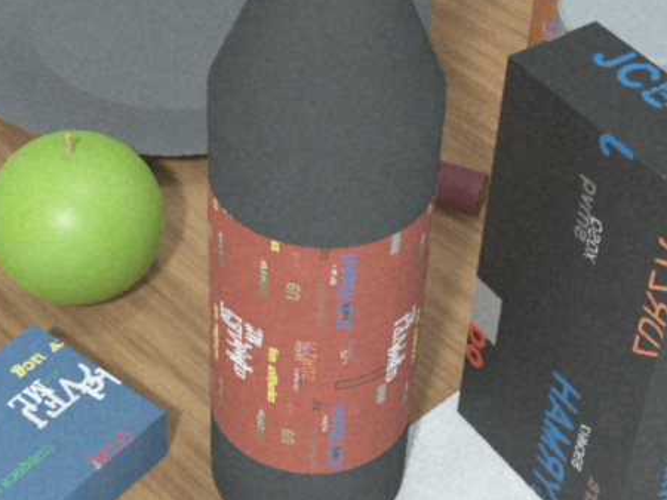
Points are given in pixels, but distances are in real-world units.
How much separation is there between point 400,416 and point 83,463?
0.119 meters

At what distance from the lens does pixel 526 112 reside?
0.532 meters

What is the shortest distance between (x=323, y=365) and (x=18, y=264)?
17.4 cm

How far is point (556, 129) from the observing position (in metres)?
0.522

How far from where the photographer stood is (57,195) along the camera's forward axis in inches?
25.09

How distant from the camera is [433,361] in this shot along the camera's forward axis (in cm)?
66.9

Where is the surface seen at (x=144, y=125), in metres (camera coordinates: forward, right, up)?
(0.759, -0.091, 0.060)

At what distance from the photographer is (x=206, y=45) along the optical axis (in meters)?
0.821

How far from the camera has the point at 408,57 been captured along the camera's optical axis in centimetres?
47.3

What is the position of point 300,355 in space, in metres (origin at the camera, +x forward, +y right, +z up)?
(0.530, -0.011, -0.035)

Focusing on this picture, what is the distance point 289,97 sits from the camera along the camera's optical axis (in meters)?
0.467

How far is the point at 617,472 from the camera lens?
1.861ft

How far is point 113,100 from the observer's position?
0.784 m

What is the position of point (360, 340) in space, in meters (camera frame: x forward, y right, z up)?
(0.528, 0.009, -0.030)
